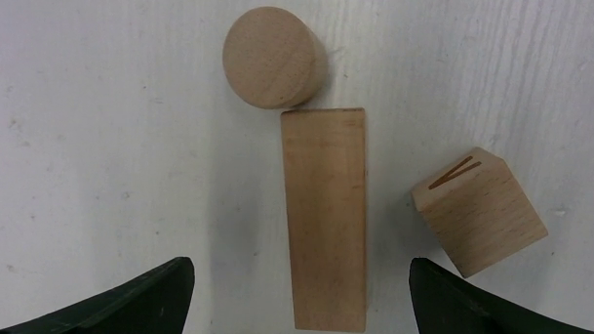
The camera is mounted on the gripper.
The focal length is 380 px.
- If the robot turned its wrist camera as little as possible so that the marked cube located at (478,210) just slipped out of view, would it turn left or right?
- left
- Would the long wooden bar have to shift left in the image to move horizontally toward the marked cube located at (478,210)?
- no
